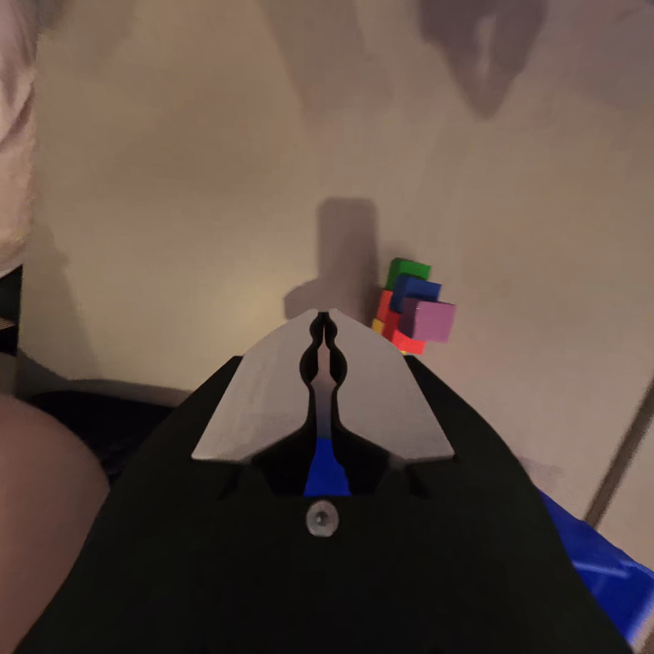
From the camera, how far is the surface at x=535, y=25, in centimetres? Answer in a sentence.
The surface at x=535, y=25 has a depth from the camera of 20.9 centimetres.
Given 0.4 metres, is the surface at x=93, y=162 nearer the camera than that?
Yes
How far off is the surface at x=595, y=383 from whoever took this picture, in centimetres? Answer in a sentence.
The surface at x=595, y=383 lies at roughly 27.6 centimetres from the camera.
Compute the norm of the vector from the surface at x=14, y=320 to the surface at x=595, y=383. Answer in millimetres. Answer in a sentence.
Taking depth into account, the surface at x=14, y=320 and the surface at x=595, y=383 are 664 millimetres apart.
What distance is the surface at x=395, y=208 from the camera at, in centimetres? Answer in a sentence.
The camera sees the surface at x=395, y=208 at a depth of 22.7 centimetres.
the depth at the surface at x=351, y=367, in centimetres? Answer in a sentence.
The range from the camera to the surface at x=351, y=367 is 9.2 centimetres.
